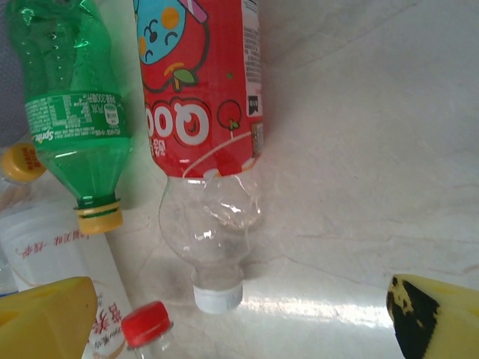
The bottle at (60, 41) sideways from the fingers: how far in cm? left 11.1
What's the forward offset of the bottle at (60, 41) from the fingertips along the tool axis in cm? 13.2
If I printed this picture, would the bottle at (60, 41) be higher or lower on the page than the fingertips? higher
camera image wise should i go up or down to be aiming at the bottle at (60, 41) up
